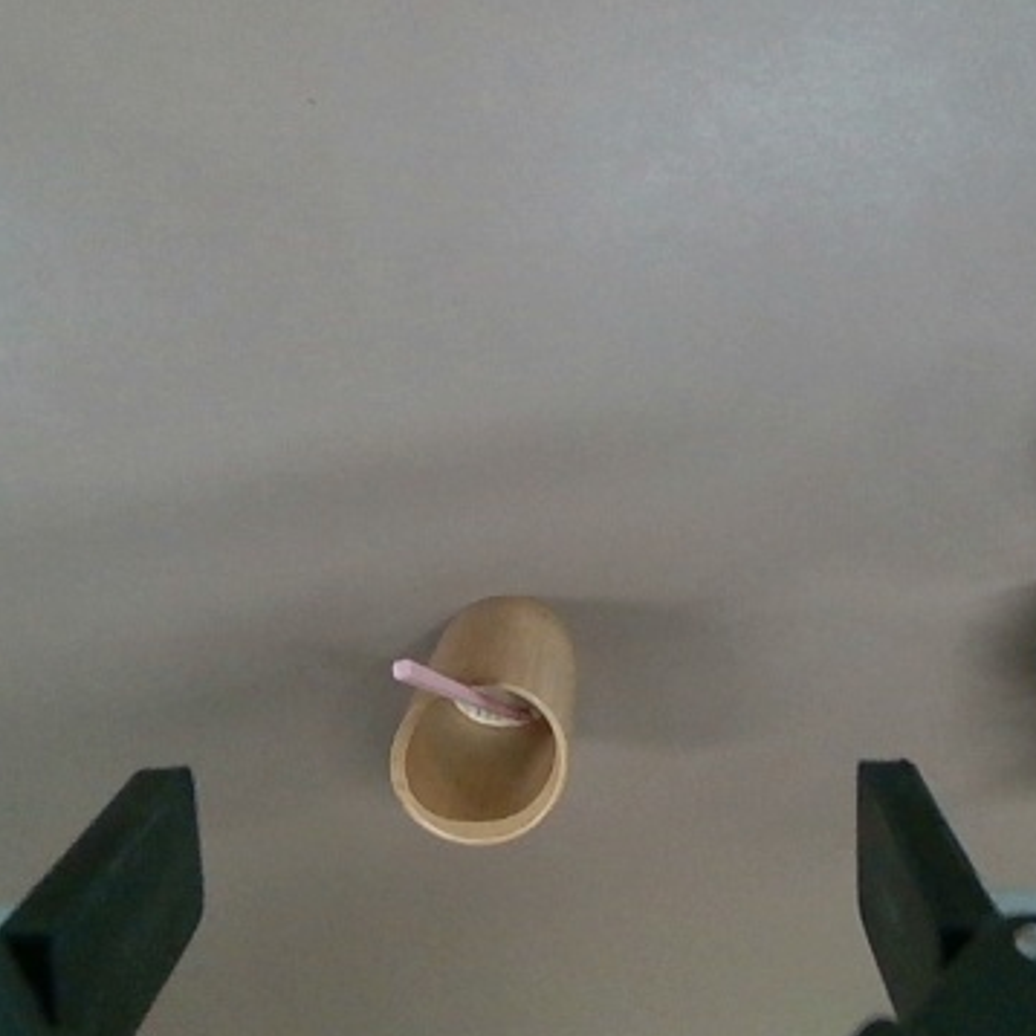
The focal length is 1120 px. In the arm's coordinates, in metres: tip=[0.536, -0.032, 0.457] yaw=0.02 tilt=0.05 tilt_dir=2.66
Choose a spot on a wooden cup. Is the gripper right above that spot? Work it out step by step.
Wooden cup: at (473, 782)
Where the gripper would land: (617, 401)
Offset right in the image ≈ -0.073 m
Offset up in the image ≈ -0.182 m
Image right, in the arm's axes = (cos(yaw), sin(yaw)) = (cos(0.02), sin(0.02)) = (1.000, 0.020)
Image up, in the arm's axes = (-sin(yaw), cos(yaw)) = (-0.020, 1.000)
Move = offset right · image right + offset up · image up = -0.073 · (1.000, 0.020) + (-0.182) · (-0.020, 1.000) = (-0.069, -0.183) m
New position = tip + move = (0.536, -0.032) + (-0.069, -0.183) = (0.467, -0.215) m
Length of the move = √((-0.069)² + (-0.183)²) = 0.196 m
Lined up (within 0.02 m)? 0.196 ≥ 0.02, so no
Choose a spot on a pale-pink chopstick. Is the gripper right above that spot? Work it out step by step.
Pale-pink chopstick: at (409, 669)
Where the gripper would land: (617, 401)
Offset right in the image ≈ -0.087 m
Offset up in the image ≈ -0.097 m
Image right, in the arm's axes = (cos(yaw), sin(yaw)) = (cos(0.02), sin(0.02)) = (1.000, 0.020)
Image up, in the arm's axes = (-sin(yaw), cos(yaw)) = (-0.020, 1.000)
Move = offset right · image right + offset up · image up = -0.087 · (1.000, 0.020) + (-0.097) · (-0.020, 1.000) = (-0.085, -0.099) m
New position = tip + move = (0.536, -0.032) + (-0.085, -0.099) = (0.451, -0.131) m
Length of the move = √((-0.085)² + (-0.099)²) = 0.130 m
Lined up (within 0.02 m)? 0.130 ≥ 0.02, so no
